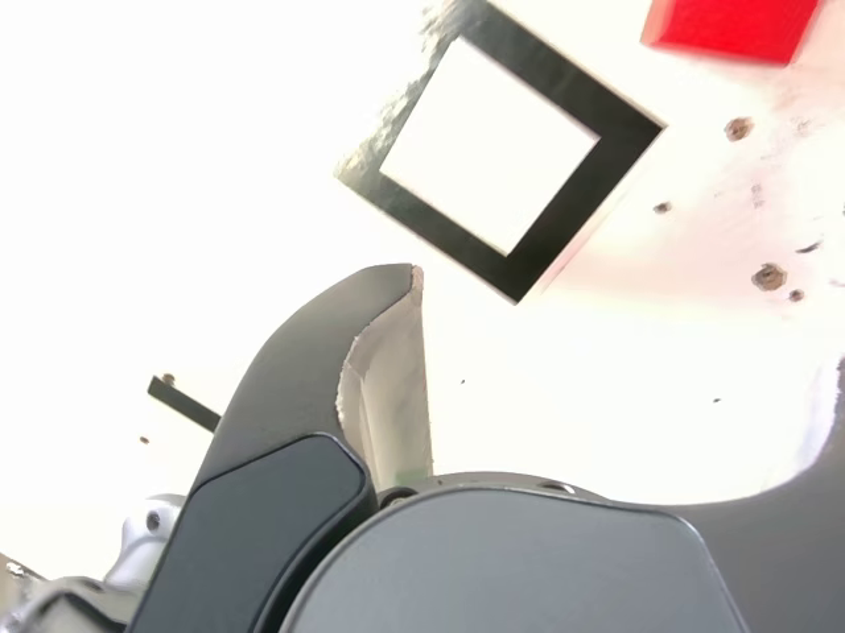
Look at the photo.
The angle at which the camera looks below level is 61 degrees.
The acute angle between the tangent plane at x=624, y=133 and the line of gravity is 90 degrees.
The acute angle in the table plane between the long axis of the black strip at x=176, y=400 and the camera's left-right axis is 32 degrees.
